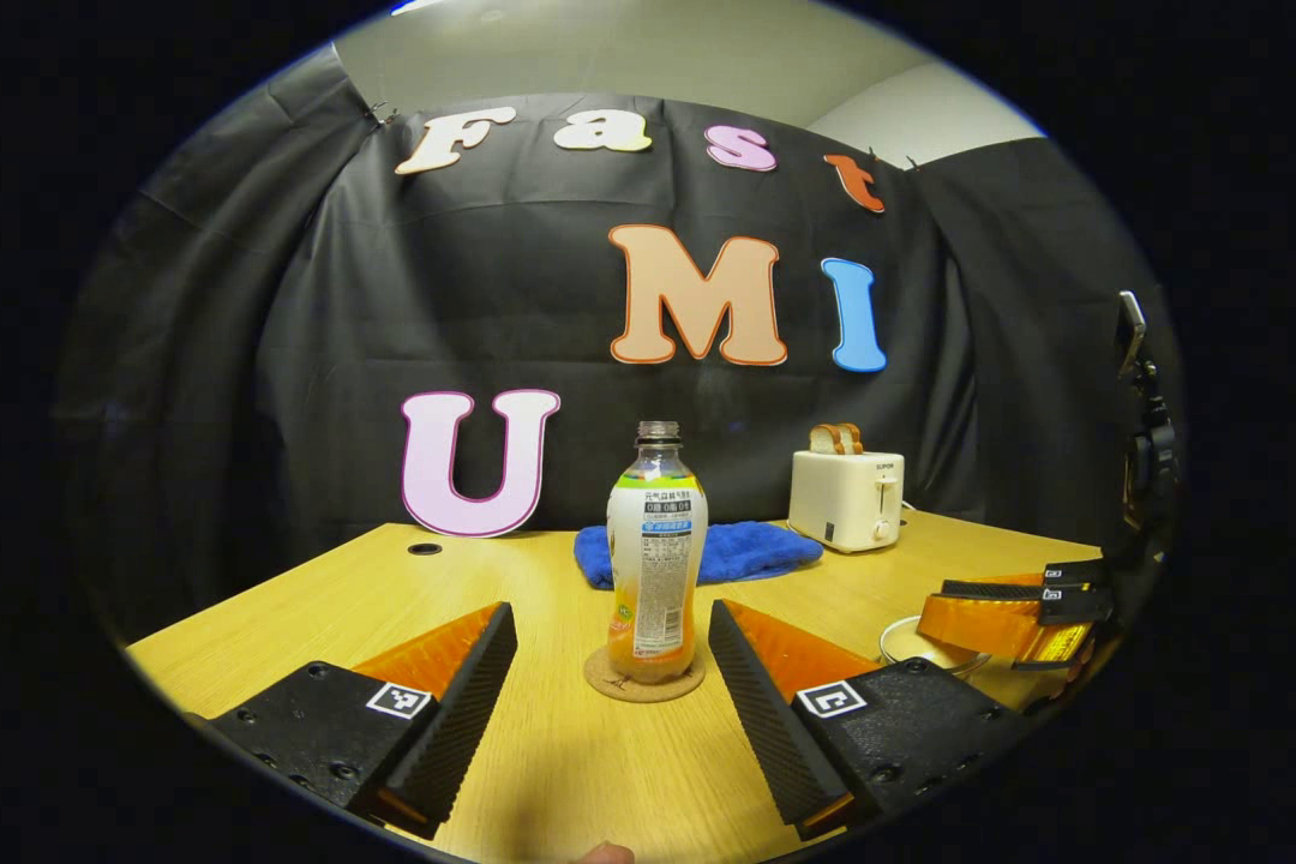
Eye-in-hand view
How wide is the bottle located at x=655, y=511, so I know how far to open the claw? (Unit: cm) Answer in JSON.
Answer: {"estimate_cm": 5.2}
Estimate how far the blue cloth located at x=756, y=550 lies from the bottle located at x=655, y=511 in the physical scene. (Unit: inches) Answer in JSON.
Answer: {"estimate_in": 12.2}
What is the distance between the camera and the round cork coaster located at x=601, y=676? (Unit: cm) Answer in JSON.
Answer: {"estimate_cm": 22.7}
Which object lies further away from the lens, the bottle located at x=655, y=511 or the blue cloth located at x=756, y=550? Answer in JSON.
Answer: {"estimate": "blue cloth"}
